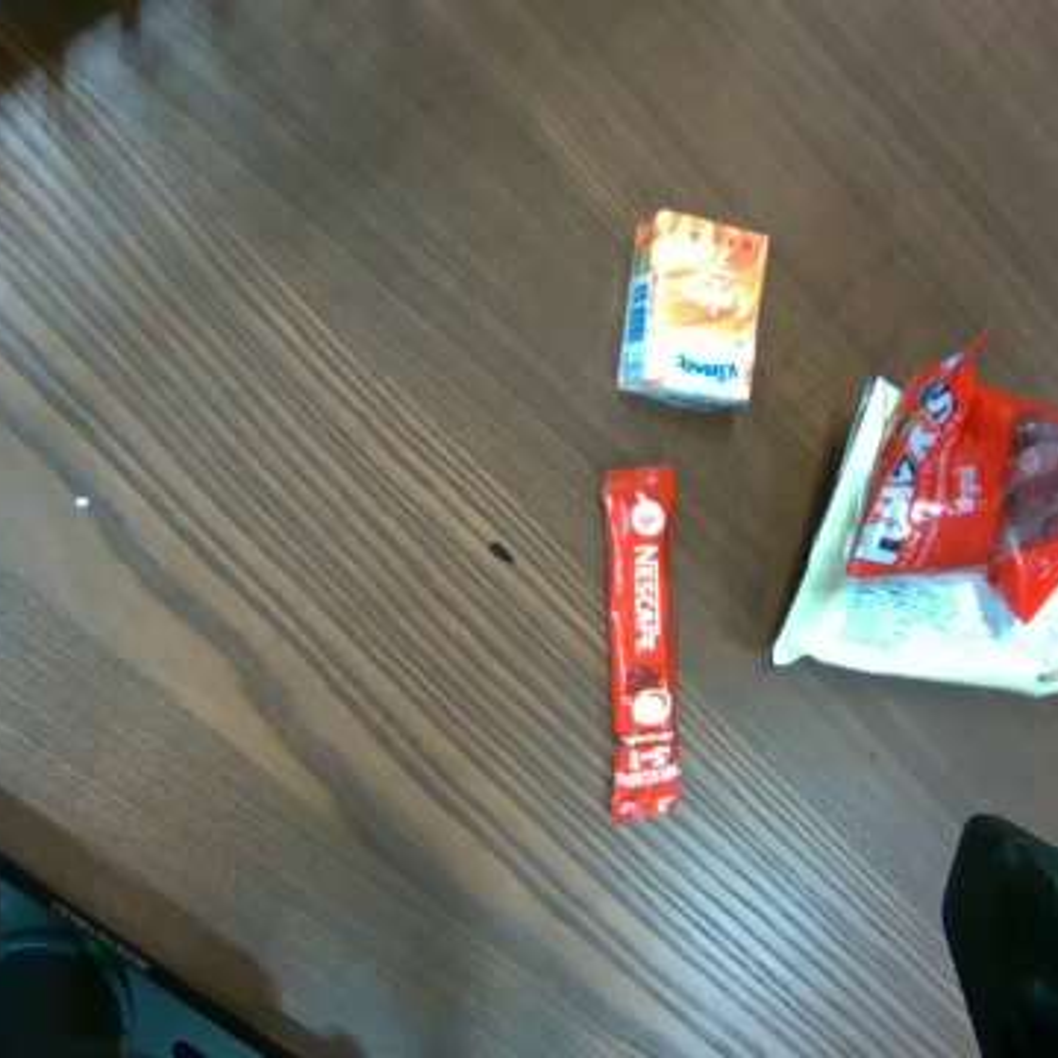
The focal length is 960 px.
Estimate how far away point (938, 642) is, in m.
0.437
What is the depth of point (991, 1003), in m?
0.087
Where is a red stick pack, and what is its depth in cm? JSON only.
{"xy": [642, 489], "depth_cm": 41.3}
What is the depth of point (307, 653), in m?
0.385
